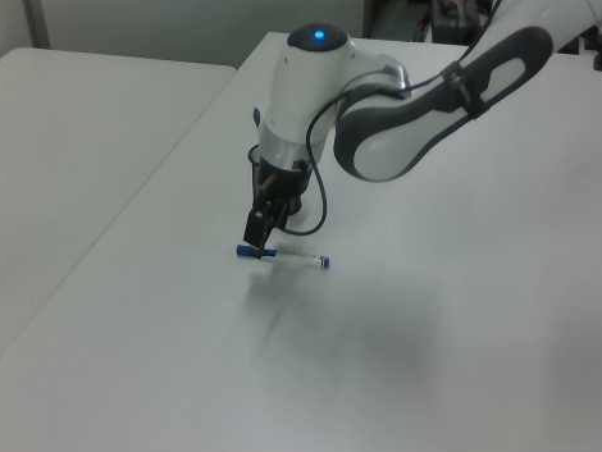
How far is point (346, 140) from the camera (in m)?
0.90
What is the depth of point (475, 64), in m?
0.84
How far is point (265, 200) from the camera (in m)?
1.08
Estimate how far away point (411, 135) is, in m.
0.88
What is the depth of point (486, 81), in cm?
84.6
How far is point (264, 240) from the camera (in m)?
1.11
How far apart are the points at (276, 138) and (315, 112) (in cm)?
6.7
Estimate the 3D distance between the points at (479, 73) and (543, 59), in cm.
7.0
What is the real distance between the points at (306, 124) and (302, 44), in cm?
10.4
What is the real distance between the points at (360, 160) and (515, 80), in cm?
18.6
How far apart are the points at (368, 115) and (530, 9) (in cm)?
20.0
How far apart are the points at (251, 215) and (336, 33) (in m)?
0.27
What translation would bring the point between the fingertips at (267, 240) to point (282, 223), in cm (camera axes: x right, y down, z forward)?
2.4, -2.6, 1.7
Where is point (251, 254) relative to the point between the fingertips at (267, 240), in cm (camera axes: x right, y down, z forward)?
-2.5, 2.1, -4.0
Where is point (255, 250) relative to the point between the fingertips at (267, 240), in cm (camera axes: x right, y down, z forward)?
-2.0, 1.5, -5.0
